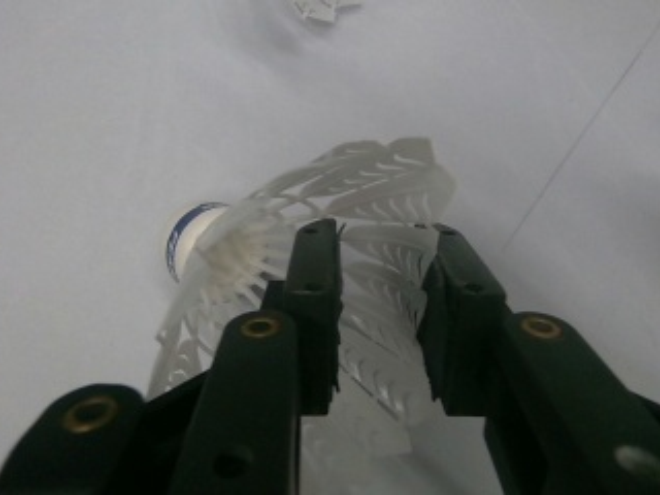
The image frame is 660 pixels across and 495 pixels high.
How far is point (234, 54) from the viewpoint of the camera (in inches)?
6.35

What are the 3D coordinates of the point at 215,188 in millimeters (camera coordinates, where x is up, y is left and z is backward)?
(19, 37, -145)

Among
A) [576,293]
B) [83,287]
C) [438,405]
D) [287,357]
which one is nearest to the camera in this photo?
[287,357]

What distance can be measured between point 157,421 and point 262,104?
117 mm

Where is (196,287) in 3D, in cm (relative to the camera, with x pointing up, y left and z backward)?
(-1.1, 3.6, -12.3)

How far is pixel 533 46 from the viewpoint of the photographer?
142 millimetres

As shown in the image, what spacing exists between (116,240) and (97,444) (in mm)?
105

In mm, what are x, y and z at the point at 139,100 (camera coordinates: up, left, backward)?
(53, 69, -162)

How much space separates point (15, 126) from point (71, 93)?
2.4cm

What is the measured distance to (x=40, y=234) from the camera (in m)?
0.151

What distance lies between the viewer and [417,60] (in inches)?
5.82

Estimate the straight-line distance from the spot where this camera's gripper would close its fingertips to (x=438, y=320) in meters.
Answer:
0.031

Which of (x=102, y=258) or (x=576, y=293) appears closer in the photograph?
(x=576, y=293)

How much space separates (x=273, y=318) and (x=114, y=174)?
0.109 metres

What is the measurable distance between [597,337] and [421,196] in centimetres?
5.7

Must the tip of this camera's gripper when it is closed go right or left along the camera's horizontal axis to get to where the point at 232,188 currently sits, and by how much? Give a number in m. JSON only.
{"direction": "left", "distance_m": 0.043}

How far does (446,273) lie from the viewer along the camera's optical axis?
0.083m

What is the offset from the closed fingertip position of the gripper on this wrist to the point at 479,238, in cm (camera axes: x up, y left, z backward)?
(0.9, -3.1, -1.3)

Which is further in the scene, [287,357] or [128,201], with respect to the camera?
[128,201]

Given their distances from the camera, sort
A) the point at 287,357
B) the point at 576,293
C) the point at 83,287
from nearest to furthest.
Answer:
the point at 287,357 → the point at 576,293 → the point at 83,287

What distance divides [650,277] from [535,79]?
6.8cm

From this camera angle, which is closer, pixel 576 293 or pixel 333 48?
pixel 576 293

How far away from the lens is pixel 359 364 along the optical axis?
10.1 cm

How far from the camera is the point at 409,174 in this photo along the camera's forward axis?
0.405 feet

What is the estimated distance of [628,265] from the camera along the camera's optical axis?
117mm

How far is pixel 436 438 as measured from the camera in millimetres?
103

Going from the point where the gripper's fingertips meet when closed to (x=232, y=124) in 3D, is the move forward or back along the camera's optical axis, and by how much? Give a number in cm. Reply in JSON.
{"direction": "forward", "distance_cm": 4.0}
